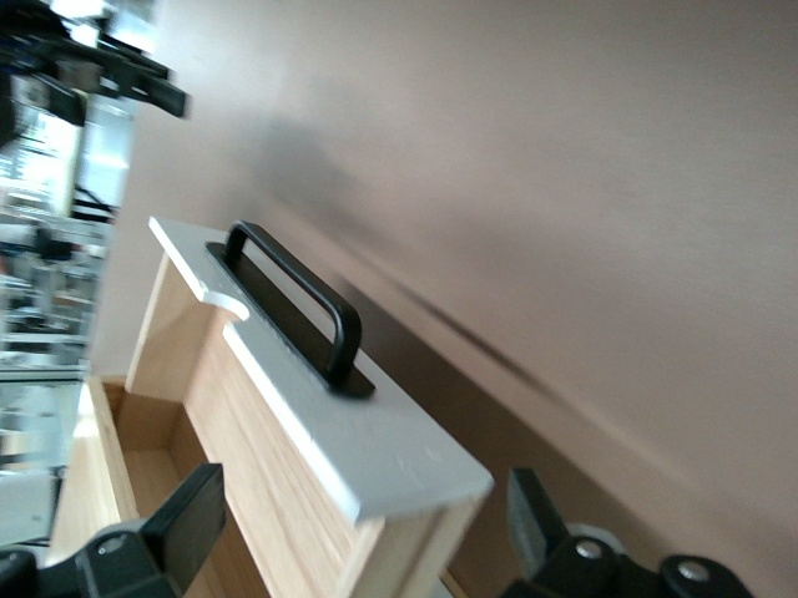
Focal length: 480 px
1. Are the gripper and the handle at (331, 361) aligned to within 1.9 cm? (Y/N)
N
2. Would the gripper still be short of the handle at (331, 361) after advancing 20 cm in the direction it points? (Y/N)
N
